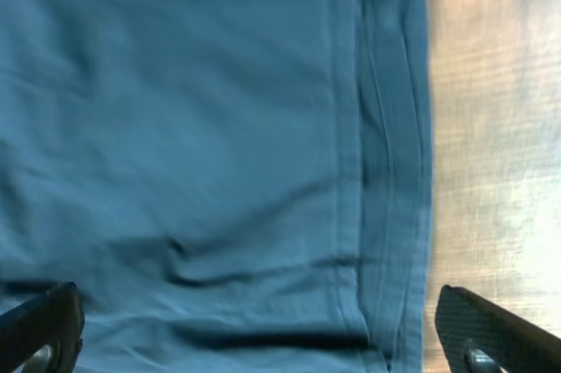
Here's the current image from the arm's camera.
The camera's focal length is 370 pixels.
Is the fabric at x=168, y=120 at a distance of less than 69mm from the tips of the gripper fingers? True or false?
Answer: False.
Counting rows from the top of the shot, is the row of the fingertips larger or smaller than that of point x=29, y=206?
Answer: Larger.
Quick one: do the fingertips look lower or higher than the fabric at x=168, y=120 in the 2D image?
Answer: Lower.
